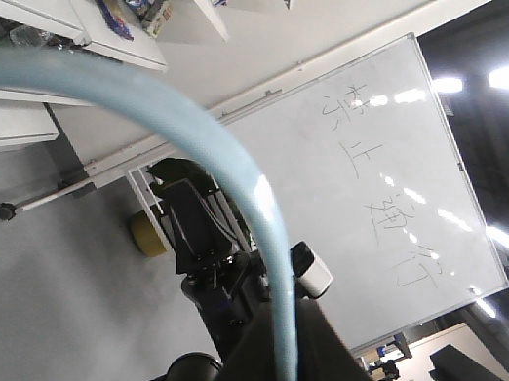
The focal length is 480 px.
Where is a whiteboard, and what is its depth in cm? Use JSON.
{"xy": [355, 151], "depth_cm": 195.7}
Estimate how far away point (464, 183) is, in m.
1.991
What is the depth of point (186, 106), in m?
0.071
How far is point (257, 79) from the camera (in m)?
2.198
